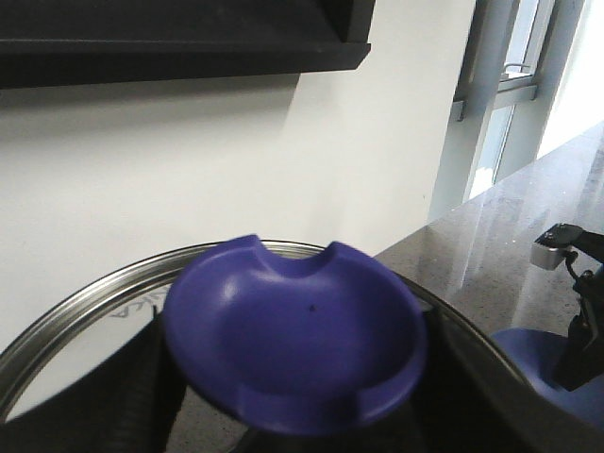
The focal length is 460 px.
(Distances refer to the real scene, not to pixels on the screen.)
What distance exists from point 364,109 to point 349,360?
1.588 feet

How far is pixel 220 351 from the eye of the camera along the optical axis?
10.4 cm

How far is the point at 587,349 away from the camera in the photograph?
16.87 inches

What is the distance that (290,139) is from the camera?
18.78 inches

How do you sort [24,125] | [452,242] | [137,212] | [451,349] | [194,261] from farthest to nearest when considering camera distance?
[452,242] → [137,212] → [24,125] → [194,261] → [451,349]

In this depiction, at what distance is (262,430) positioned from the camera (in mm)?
83

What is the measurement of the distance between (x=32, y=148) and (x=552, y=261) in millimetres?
446

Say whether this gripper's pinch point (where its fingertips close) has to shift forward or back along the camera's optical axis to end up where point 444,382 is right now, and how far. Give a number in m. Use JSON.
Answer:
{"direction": "back", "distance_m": 0.025}

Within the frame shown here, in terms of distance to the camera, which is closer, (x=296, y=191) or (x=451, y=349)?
(x=451, y=349)

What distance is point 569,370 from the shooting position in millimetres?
445

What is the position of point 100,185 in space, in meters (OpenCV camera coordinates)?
(-0.144, -0.016, 0.334)

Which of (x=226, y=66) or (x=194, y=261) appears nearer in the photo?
(x=194, y=261)

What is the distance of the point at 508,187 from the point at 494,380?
1.049m

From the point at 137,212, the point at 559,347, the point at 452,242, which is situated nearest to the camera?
the point at 137,212

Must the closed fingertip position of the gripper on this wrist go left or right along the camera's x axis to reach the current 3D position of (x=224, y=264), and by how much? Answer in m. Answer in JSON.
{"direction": "left", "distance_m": 0.020}

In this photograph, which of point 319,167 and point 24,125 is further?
point 319,167

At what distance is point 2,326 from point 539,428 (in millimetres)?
340

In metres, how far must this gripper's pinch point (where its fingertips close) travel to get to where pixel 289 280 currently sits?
0.016

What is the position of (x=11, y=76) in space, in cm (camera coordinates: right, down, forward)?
(-13.2, -5.9, 21.2)

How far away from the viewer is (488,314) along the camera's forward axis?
599mm

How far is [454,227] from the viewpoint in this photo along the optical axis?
828mm

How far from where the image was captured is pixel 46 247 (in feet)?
1.044

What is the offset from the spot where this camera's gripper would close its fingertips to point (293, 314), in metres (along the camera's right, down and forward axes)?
(-0.002, -0.006, 0.000)

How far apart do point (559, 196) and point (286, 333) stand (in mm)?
1060

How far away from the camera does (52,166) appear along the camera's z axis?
0.304 meters

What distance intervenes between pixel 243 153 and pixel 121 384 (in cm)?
36.8

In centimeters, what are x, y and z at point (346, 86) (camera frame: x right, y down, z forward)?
(4.9, -13.5, 51.9)
